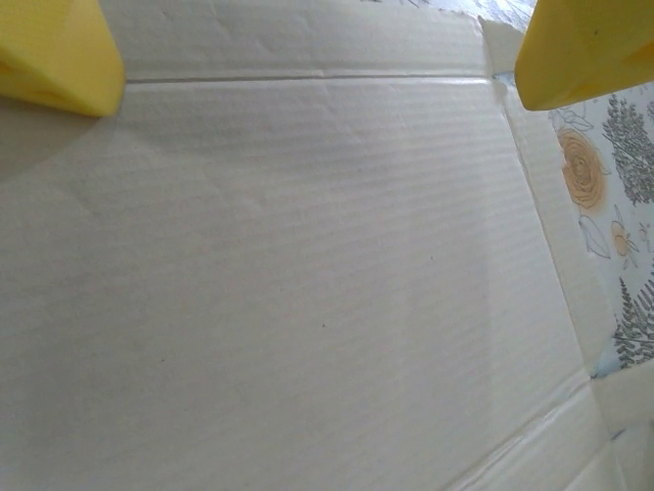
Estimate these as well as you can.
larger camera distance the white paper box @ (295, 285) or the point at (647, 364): the point at (647, 364)
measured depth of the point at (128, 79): 9.6 centimetres
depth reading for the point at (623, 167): 20.7 centimetres
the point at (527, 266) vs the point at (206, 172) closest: the point at (206, 172)
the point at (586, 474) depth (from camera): 15.1 centimetres
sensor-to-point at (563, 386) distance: 15.3 centimetres
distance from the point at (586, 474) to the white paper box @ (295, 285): 13.9 centimetres
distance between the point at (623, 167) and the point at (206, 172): 21.7 centimetres
